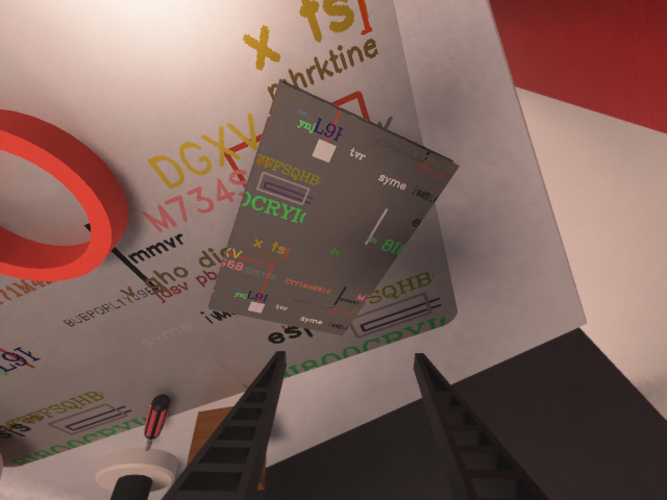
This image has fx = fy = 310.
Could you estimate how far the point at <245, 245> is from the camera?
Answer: 21.5 cm
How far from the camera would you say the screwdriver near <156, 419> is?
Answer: 32.0 cm
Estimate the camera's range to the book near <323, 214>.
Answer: 20.8 cm
